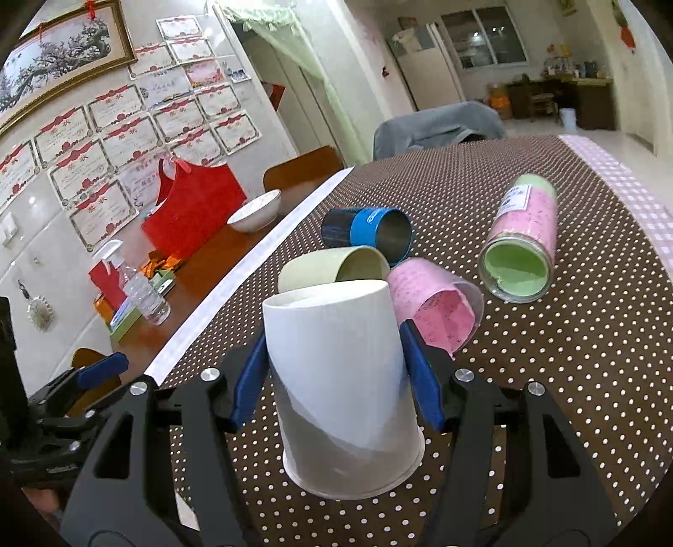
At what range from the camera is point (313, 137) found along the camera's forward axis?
226.1cm

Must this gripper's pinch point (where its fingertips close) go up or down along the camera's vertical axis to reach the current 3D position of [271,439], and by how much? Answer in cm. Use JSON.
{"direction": "down", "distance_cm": 11.2}

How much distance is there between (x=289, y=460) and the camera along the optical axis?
0.091m

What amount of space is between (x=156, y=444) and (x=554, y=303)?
26.5cm

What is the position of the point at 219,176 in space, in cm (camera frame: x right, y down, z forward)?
(-46.2, -33.0, 90.9)

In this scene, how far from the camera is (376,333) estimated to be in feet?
0.286

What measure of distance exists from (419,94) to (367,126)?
1.643 metres

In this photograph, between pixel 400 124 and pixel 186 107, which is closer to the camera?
pixel 400 124

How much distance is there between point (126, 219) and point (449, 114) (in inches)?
49.82

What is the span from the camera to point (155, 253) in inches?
31.84

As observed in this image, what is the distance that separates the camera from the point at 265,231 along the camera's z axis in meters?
0.628

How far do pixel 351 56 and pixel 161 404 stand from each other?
8.210 ft

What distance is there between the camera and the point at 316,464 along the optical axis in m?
0.080

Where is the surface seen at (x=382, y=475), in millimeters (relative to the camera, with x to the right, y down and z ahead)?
(19, 88, 78)

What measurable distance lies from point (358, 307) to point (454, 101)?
3844 mm

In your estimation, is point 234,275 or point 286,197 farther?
point 286,197

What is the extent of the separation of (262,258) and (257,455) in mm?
367

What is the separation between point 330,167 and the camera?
959 millimetres

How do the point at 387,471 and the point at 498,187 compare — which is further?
the point at 498,187

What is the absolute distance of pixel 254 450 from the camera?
167 millimetres

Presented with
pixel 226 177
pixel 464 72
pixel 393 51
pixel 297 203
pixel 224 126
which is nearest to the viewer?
pixel 297 203

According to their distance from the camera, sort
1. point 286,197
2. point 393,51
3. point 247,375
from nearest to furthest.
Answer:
point 247,375, point 286,197, point 393,51

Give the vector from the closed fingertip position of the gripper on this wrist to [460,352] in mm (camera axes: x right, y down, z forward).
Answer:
(95, 36, 49)

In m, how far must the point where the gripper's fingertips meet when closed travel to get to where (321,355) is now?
0.049

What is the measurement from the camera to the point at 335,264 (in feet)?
0.675

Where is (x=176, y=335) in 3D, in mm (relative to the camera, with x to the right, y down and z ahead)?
(-280, 131, 378)

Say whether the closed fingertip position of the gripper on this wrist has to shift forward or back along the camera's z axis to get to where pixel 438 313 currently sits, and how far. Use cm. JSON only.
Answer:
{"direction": "forward", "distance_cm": 6.2}
